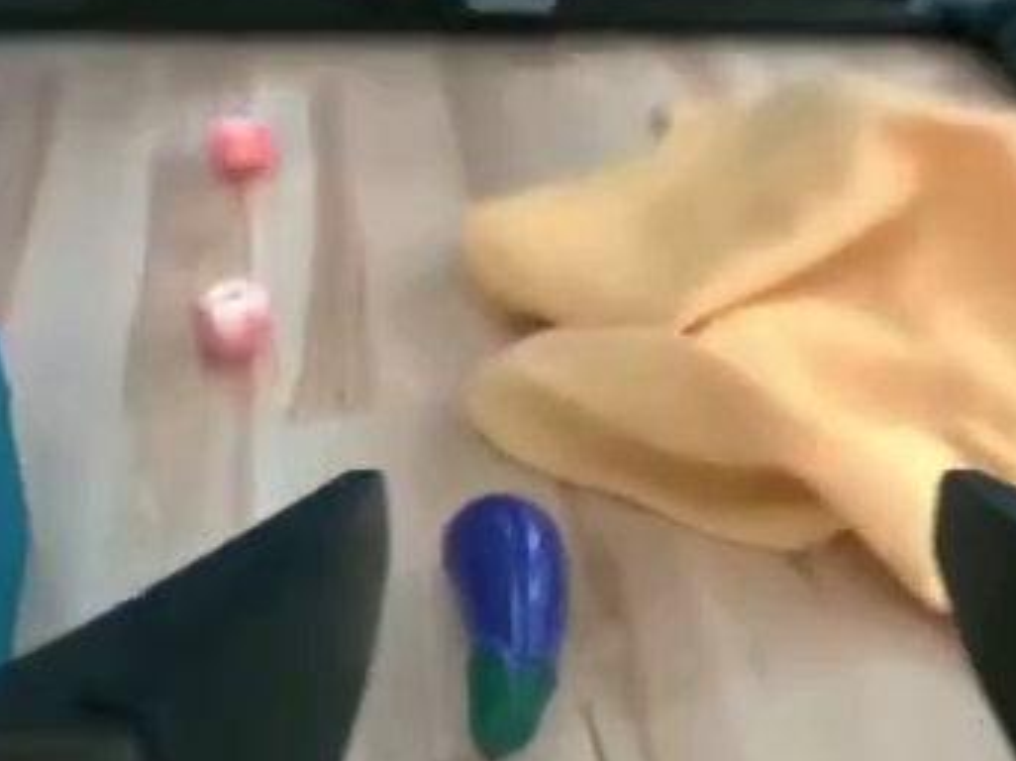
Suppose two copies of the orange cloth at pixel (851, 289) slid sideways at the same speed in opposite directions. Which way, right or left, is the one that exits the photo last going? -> left
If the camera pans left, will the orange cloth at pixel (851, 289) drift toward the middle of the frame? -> no
